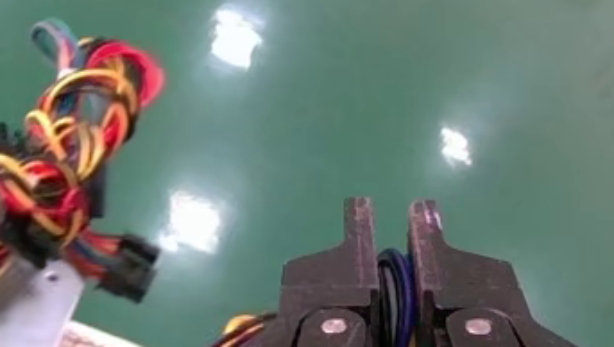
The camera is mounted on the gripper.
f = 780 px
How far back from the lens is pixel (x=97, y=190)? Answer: 30.4 cm
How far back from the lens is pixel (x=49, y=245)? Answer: 28.9 cm
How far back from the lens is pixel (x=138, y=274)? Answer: 33.7 cm
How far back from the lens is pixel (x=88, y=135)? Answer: 31.2 cm
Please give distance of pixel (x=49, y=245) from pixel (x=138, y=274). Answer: 5.5 cm
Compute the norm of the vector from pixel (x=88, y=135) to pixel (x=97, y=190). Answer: 2.4 cm
